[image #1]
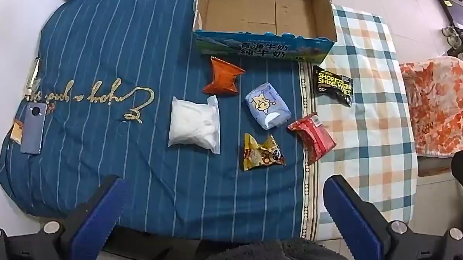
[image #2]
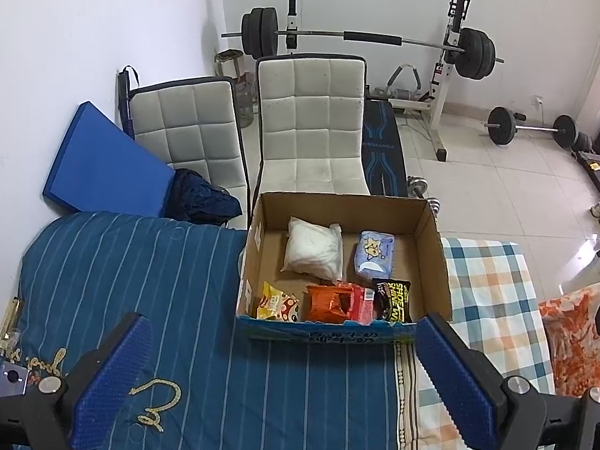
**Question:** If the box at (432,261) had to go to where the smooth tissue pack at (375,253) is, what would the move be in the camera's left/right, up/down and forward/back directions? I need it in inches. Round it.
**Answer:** Left by 4 inches; up by 0 inches; forward by 2 inches

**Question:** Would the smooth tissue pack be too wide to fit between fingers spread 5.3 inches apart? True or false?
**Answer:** False

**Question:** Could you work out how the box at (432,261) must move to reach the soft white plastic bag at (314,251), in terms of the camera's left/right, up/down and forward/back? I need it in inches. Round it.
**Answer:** Left by 8 inches; up by 1 inch; forward by 2 inches

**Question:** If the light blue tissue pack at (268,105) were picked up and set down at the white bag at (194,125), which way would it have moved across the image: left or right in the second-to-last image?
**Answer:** Left

